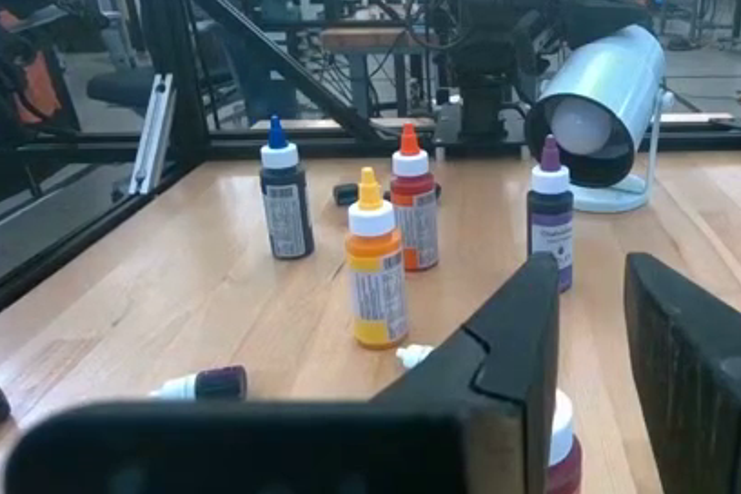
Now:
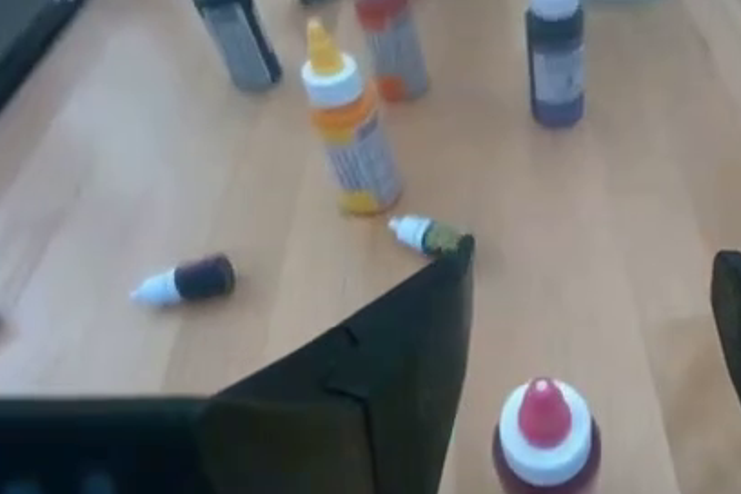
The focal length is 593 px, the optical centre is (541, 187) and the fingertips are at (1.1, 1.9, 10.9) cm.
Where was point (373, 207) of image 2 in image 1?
[383, 340]
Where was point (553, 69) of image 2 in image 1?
[547, 238]
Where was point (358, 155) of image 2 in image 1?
[380, 282]
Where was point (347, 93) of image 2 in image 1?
[382, 226]
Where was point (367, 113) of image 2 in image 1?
[394, 249]
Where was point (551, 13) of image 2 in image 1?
[546, 190]
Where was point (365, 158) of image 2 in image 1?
[386, 288]
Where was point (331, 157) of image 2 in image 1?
[356, 282]
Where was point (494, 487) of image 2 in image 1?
out of view
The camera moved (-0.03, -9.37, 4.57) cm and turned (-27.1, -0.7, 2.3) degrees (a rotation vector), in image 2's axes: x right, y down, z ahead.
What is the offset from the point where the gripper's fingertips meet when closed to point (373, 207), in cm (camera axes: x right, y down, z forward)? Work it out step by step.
Match in image 1: (383, 340)
Lens distortion: small
Corrected for the turn = (383, 340) rotated by (27.1, 0.7, -2.3) degrees = (393, 60)
Parallax in y = 60 - 207 = -147 px
Pixels from centre = 60 - 187 = -127 px
Depth = (focal length × move down - pixels from centre × move ahead) / parallax = (593 × (-9.37) - (-127) × 4.57) / (-147) = (-5556.41 - (-580.39)) / (-147) = -4976.02 / (-147) = 33.9 cm
Right of the camera = (x - centre x) × depth / focal length = (373 - 541) × 33.9 / 593 = -9.6 cm
Down from the camera = (y - centre y) × depth / focal length = (207 - 187) × 33.9 / 593 = 1.1 cm
From the fingertips = (right, down, depth) - fingertips = (-9.6, 1.1, 33.9) - (1.1, 1.9, 10.9) = (-10.7, -0.8, 23.0) cm
Would closing now pinch that exact spot? no
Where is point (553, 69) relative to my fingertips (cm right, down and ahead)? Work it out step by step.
Match in image 1: (547, 238)
Lens distortion: small
Corrected for the turn = (547, 238) rotated by (27.1, 0.7, -2.3) degrees = (551, -55)
Parallax in y = -55 - 69 = -124 px
Pixels from centre = -55 - 187 = -242 px
Depth = (focal length × move down - pixels from centre × move ahead) / parallax = (593 × (-9.37) - (-242) × 4.57) / (-124) = (-5556.41 - (-1105.94)) / (-124) = -4450.47 / (-124) = 35.9 cm
Right of the camera = (x - centre x) × depth / focal length = (553 - 541) × 35.9 / 593 = 0.7 cm
Down from the camera = (y - centre y) × depth / focal length = (69 - 187) × 35.9 / 593 = -7.1 cm
From the fingertips = (right, down, depth) - fingertips = (0.7, -7.1, 35.9) - (1.1, 1.9, 10.9) = (-0.4, -9.0, 25.0) cm
Would closing now pinch that exact spot? no
